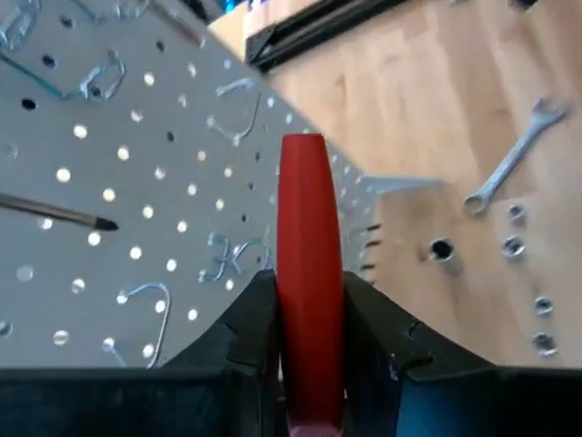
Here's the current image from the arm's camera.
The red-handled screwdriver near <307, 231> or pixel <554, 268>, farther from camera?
Pixel <554, 268>.

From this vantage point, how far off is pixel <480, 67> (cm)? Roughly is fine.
Around 45 cm.

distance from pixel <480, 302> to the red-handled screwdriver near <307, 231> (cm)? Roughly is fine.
Around 33 cm.

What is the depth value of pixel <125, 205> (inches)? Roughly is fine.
Around 9 in.

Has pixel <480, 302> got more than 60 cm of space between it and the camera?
No.

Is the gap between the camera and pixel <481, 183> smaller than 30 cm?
No.

